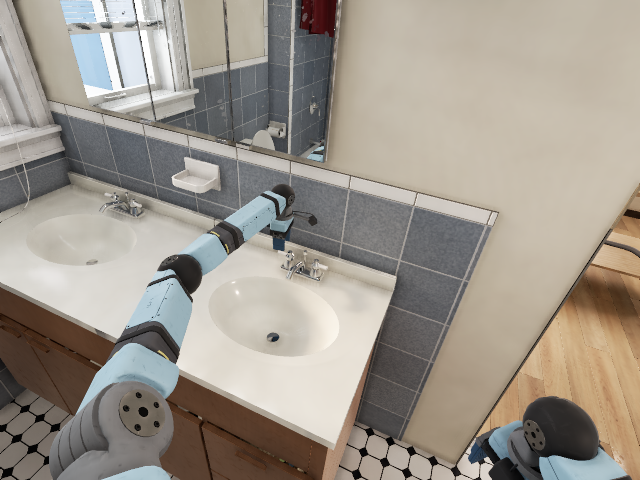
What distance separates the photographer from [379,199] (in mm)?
1086

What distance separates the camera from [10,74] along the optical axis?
4.396 ft

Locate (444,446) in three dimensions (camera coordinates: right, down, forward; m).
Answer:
(0.558, 0.926, 1.586)

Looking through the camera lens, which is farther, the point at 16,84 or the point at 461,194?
the point at 16,84

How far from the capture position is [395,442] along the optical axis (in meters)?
1.687

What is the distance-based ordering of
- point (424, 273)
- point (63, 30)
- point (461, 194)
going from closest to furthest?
point (461, 194) → point (424, 273) → point (63, 30)

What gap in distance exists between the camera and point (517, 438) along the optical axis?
45.8 centimetres

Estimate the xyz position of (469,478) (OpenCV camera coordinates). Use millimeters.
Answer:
(669, 1068, 1585)

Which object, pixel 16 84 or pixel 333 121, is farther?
pixel 16 84

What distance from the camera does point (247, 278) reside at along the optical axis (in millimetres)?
1239

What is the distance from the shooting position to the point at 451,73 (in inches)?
33.35

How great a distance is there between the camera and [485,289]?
3.623 feet

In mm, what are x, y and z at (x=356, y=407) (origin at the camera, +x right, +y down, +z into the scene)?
(159, 728, 1538)

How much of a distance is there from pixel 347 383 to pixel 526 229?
635 mm

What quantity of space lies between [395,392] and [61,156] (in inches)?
71.17

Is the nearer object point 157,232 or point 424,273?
point 424,273

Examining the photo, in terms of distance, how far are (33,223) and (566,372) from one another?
281.5 centimetres

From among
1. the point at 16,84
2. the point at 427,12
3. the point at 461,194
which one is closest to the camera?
the point at 427,12

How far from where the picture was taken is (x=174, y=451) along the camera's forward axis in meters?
1.256

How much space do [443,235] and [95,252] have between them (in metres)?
1.366

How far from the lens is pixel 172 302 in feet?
2.239

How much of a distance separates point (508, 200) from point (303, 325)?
0.734 meters

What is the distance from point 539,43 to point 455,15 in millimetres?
188
